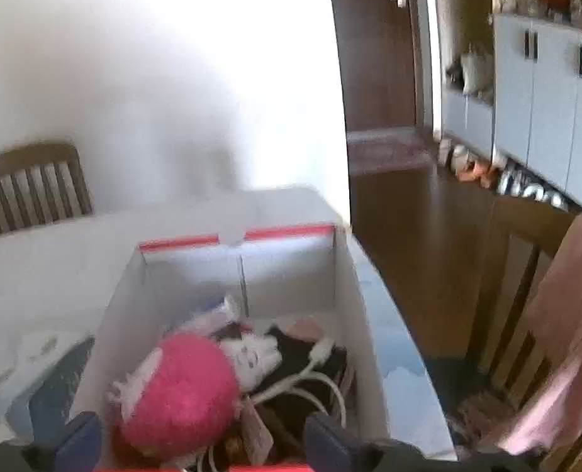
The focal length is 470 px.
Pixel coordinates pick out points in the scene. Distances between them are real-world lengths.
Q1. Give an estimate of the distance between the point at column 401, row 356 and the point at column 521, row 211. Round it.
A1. roughly 0.40 metres

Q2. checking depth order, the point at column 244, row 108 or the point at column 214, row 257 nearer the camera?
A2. the point at column 214, row 257

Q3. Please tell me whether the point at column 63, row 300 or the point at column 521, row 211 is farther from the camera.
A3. the point at column 521, row 211

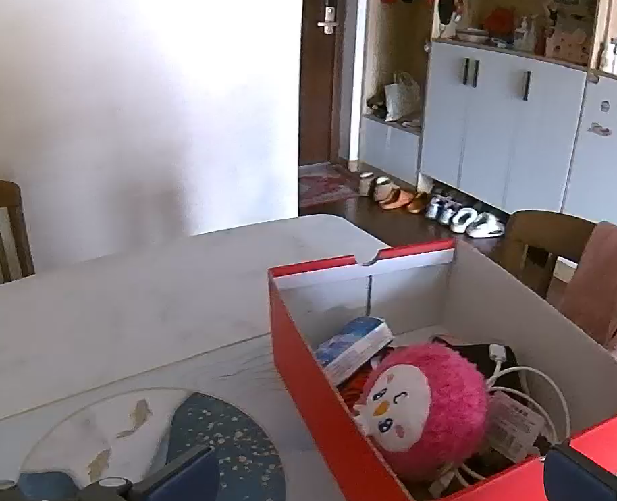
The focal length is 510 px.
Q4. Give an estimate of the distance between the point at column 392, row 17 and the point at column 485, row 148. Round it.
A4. roughly 1.23 metres

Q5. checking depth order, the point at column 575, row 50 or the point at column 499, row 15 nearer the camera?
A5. the point at column 575, row 50

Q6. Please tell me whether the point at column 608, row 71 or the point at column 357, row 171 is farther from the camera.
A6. the point at column 357, row 171

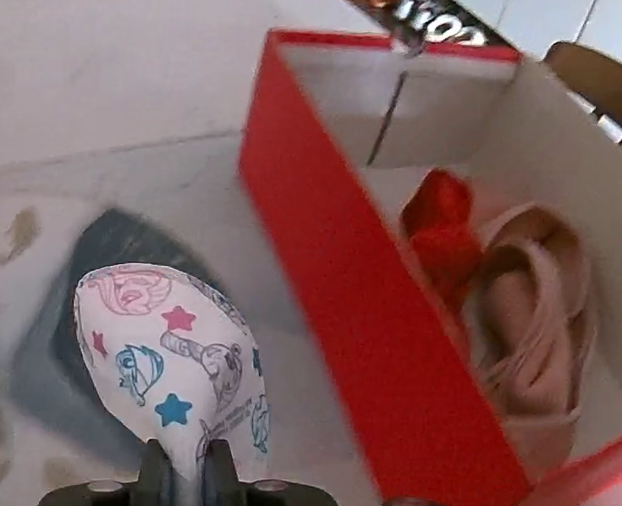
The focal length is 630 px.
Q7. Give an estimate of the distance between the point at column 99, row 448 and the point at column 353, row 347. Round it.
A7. roughly 0.13 metres

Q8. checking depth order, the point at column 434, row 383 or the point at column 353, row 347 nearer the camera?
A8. the point at column 434, row 383

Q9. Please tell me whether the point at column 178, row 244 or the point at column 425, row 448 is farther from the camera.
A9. the point at column 178, row 244

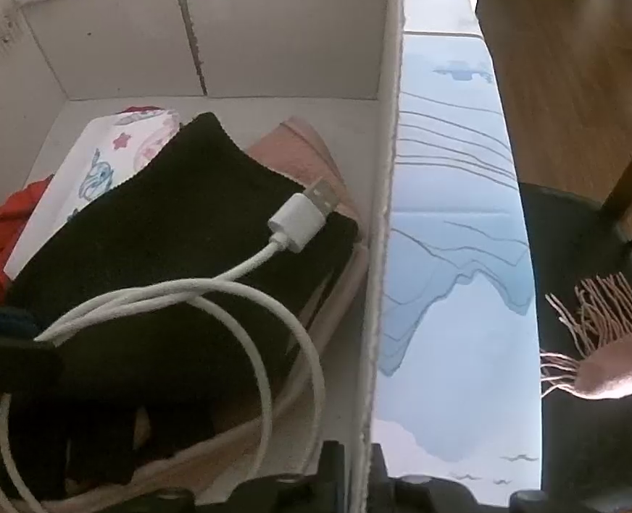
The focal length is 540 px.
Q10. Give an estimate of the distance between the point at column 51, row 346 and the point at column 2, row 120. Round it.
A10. roughly 0.17 metres

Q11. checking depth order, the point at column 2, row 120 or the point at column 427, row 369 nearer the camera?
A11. the point at column 427, row 369

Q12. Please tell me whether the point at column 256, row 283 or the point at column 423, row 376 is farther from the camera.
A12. the point at column 423, row 376

